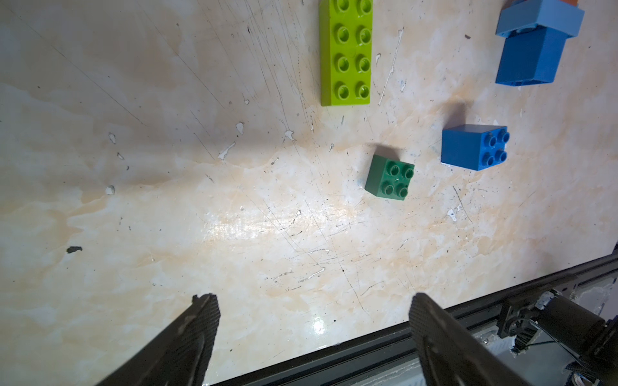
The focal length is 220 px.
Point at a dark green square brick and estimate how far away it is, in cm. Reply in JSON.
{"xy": [391, 173], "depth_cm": 18.3}
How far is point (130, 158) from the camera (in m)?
0.14
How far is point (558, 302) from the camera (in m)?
0.35
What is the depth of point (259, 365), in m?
0.21
